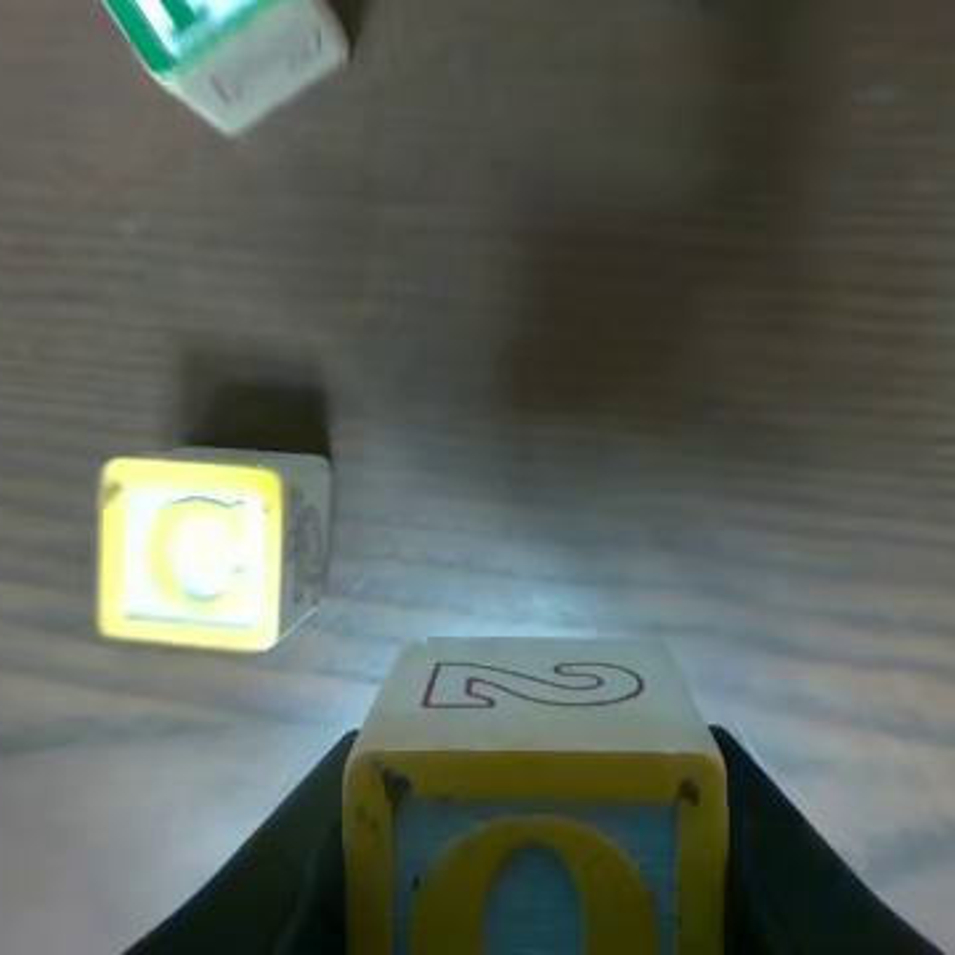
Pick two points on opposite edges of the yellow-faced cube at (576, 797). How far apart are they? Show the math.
Actual span ~ 3.2 cm
Edges: (346, 797), (725, 797)
Apparent span = 725 - 346 = 379 px
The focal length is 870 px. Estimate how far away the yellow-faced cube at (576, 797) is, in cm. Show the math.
Distance from the camera = focal length * actual span / apparent span = 870 * 3.2 / 379 = 7.3 cm
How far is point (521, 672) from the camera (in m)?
0.089
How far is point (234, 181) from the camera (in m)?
0.164
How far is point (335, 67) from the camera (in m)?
0.161
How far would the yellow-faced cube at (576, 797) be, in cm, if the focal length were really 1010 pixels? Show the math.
Distance from the camera = focal length * actual span / apparent span = 1010 * 3.2 / 379 = 8.5 cm
